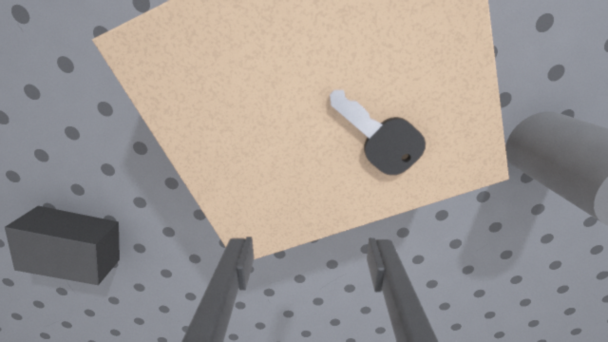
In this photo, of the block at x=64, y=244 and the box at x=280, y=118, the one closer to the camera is the box.
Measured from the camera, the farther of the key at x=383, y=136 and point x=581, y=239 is point x=581, y=239.
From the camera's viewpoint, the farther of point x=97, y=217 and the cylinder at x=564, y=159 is point x=97, y=217.
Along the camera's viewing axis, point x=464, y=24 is eleven centimetres out.
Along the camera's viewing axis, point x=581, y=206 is fourteen centimetres out.
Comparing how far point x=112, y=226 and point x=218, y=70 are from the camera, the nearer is point x=218, y=70.
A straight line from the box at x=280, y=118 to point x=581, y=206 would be sixteen centimetres long.
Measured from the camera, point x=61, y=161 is twenty centimetres away.
